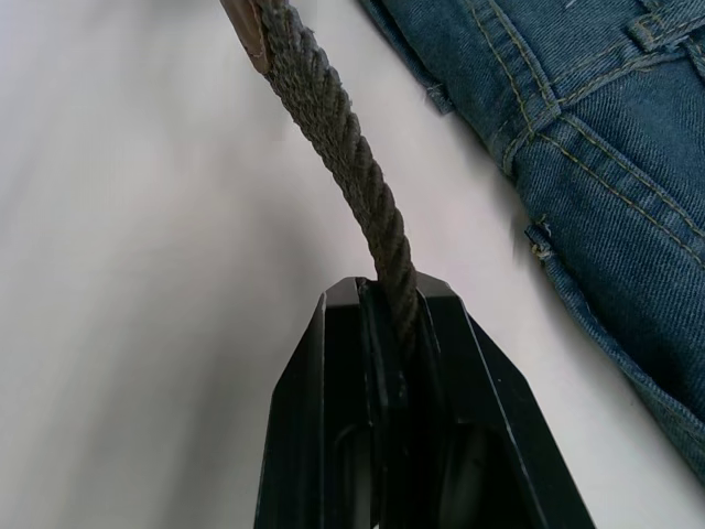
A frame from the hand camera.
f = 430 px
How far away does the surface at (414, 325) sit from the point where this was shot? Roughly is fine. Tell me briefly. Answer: The depth of the surface at (414, 325) is 0.07 meters.
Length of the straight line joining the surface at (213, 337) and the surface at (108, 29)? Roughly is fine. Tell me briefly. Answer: The surface at (108, 29) lies at a distance from the surface at (213, 337) of about 0.15 meters.
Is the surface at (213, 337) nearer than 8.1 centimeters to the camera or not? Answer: No.
